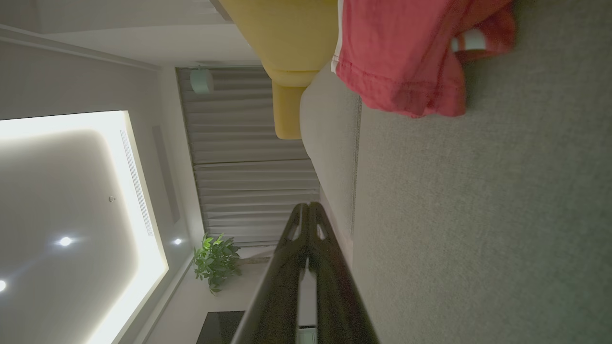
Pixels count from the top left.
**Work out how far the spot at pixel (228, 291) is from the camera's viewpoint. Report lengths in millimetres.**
3222

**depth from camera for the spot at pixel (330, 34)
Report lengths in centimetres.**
70.1

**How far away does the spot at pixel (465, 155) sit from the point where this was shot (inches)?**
6.1

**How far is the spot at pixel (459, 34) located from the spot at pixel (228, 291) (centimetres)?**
375.3

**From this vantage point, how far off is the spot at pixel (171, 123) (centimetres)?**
355.7

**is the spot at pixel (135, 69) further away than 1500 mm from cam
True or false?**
True

